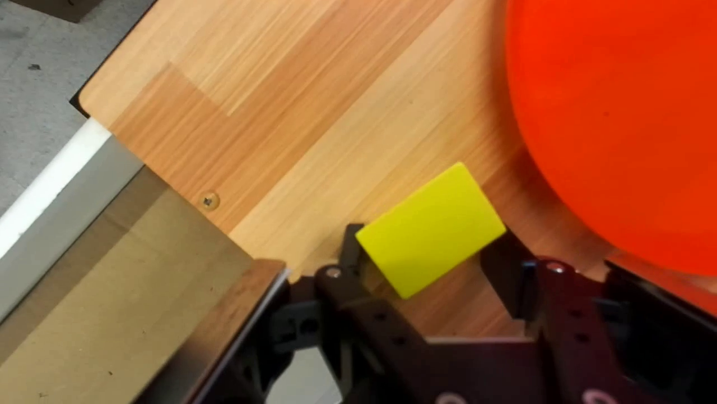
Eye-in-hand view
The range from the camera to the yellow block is 15cm.
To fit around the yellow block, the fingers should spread 3cm.
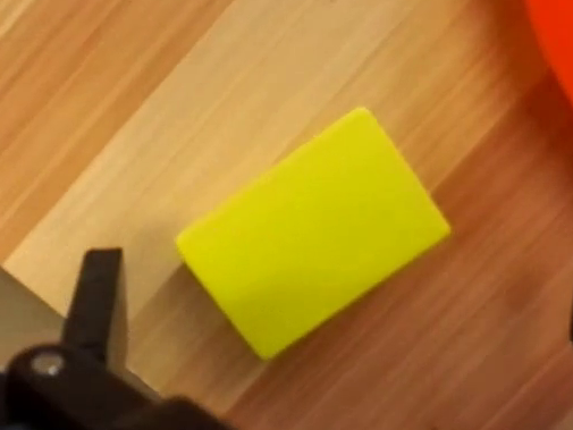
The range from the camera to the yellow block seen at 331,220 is 15cm.
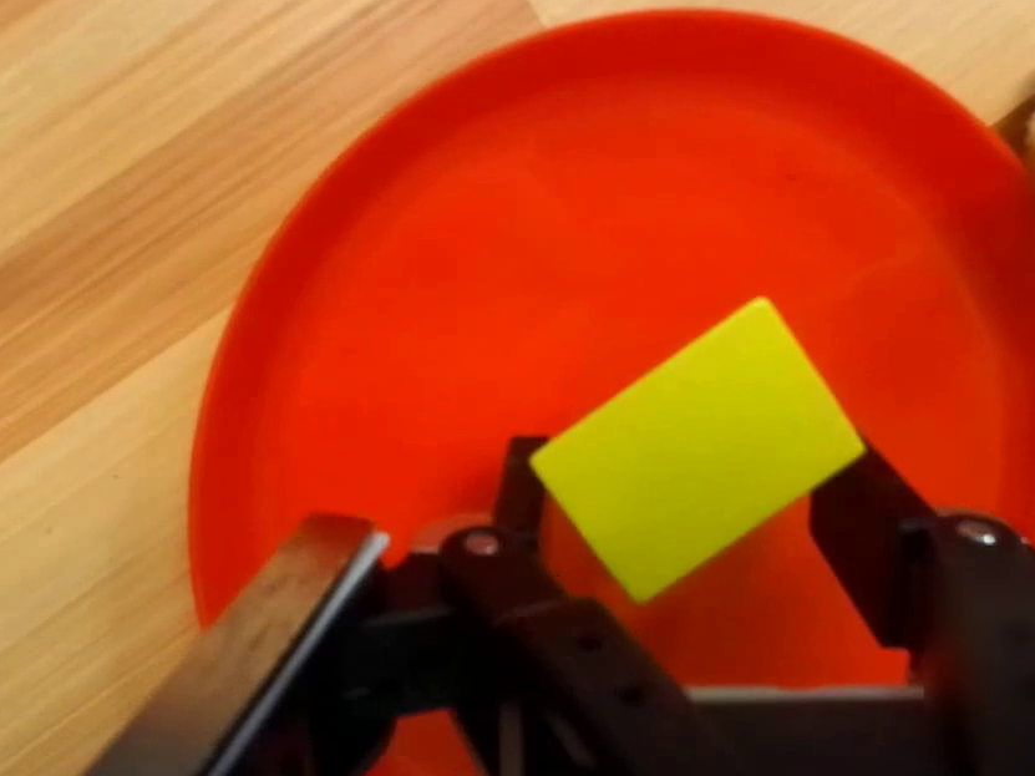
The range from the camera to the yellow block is 15cm.
